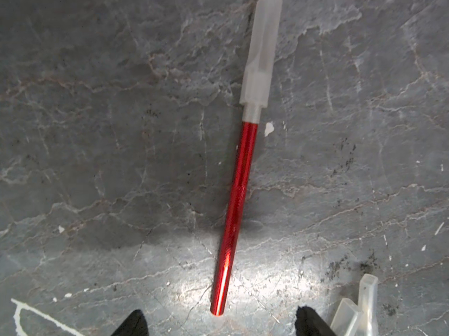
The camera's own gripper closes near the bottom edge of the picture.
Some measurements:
how far is the translucent protective cap near (348, 317) off the gripper centerline, left or right? Answer: My estimate is 0.069 m to the right.
Please estimate how far the translucent protective cap near (348, 317) lies ahead of the gripper tips along its pointing axis. Answer: Around 0.024 m forward.
